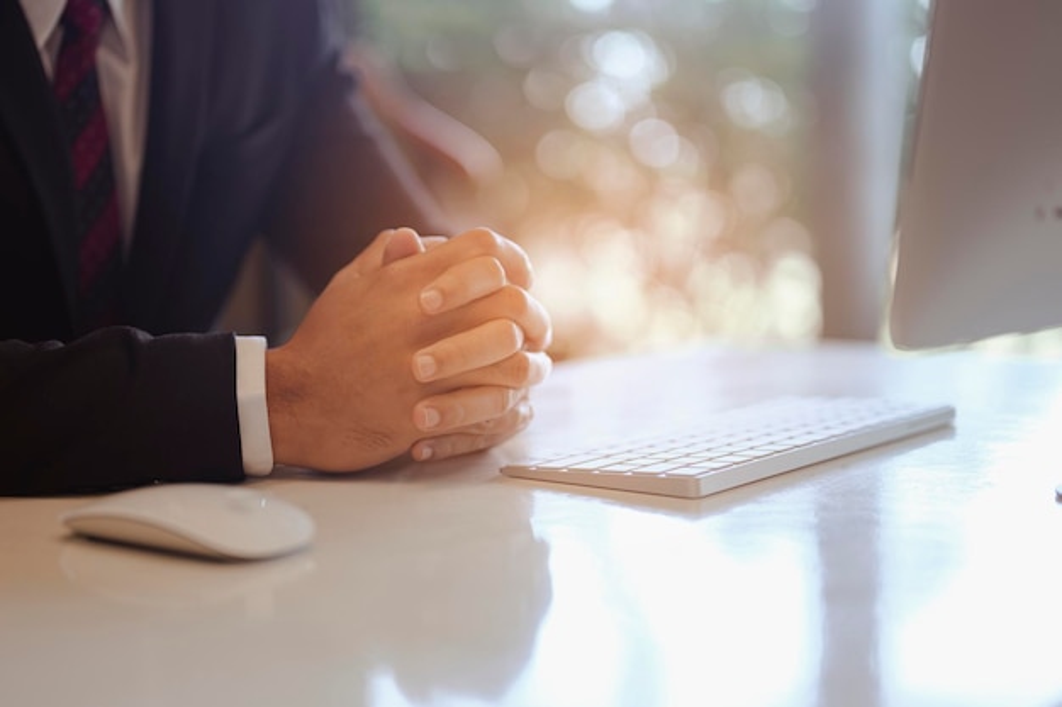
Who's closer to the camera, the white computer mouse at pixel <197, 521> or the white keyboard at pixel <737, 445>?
white computer mouse
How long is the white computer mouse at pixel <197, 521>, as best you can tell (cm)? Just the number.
10.3
